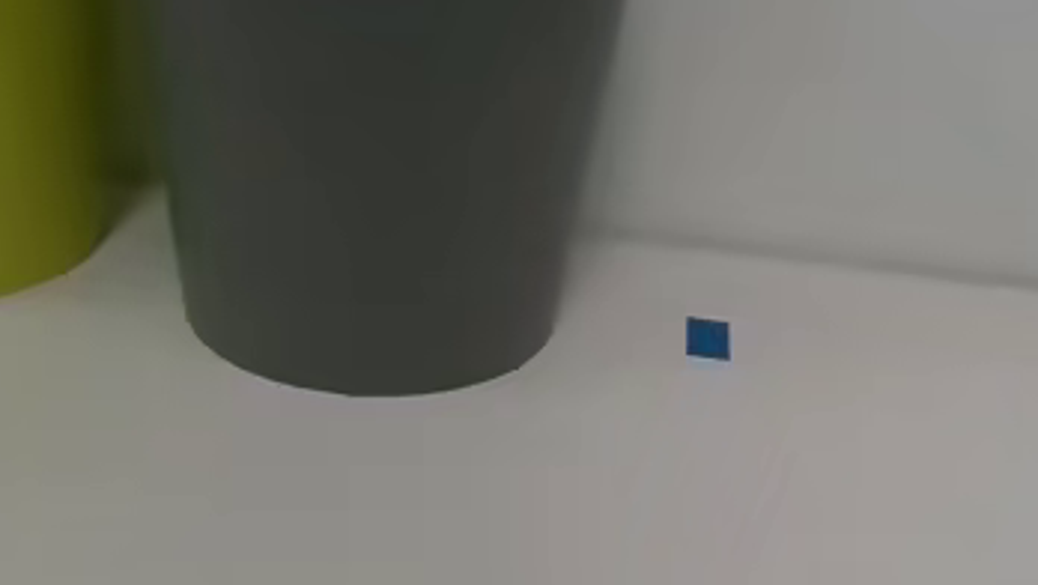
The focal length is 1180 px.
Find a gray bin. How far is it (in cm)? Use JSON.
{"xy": [380, 34], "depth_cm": 37.3}
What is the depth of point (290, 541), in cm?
36.6
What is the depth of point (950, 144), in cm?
58.8
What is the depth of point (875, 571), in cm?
38.5
